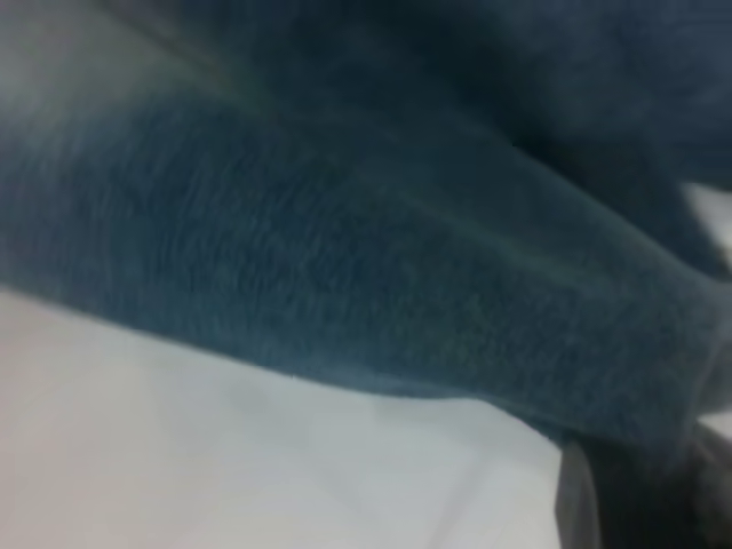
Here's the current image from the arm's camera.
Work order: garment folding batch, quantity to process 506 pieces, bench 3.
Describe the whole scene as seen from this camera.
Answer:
A close, blurry view shows folded dark blue fabric running across the frame from the left toward the lower right. Below it is a plain, pale surface. A dark grey shape, possibly part of the gripper, shows at the bottom right corner.
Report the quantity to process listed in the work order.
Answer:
506 pieces
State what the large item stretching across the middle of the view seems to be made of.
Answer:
It seems to be made of a woven blue fabric that looks like denim.
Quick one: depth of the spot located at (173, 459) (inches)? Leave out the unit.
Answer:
11.7
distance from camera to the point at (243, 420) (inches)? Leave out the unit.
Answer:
11.5
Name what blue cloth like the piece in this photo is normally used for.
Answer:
Making clothes such as jeans
